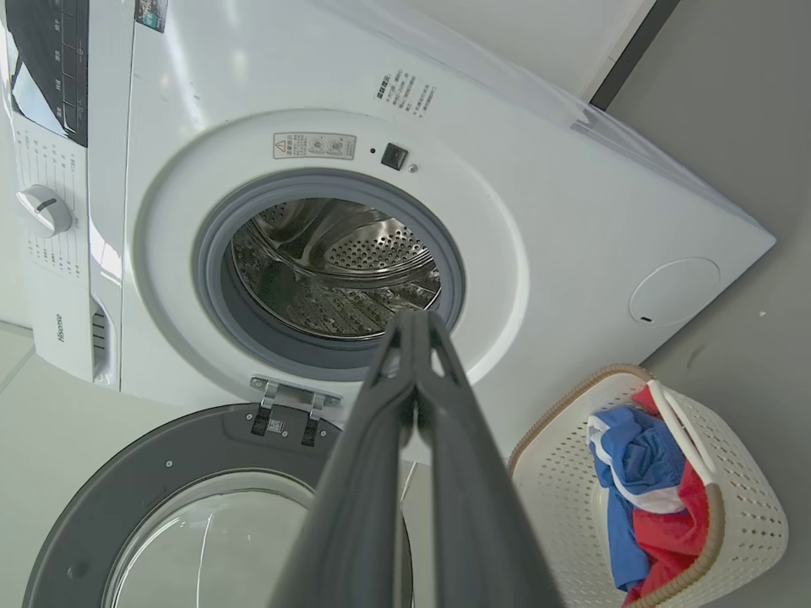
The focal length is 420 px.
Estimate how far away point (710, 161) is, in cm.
63.9
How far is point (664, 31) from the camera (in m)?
0.824
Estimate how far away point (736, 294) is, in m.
0.539
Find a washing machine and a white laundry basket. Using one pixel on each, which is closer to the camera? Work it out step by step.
Washing machine: at (301, 171), depth ≈ 43.4 cm
White laundry basket: at (564, 496), depth ≈ 63.3 cm
Depths: 43.4 < 63.3
Answer: washing machine
